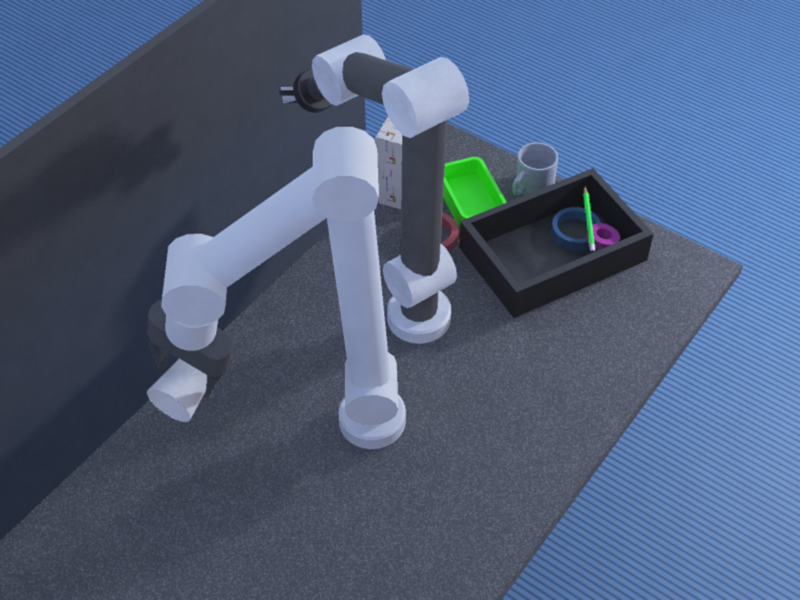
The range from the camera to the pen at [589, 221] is 2.23 meters.
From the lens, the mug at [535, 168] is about 2.41 meters away.
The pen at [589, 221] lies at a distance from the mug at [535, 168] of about 0.23 meters.
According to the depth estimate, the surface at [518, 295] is 2.13 meters from the camera.
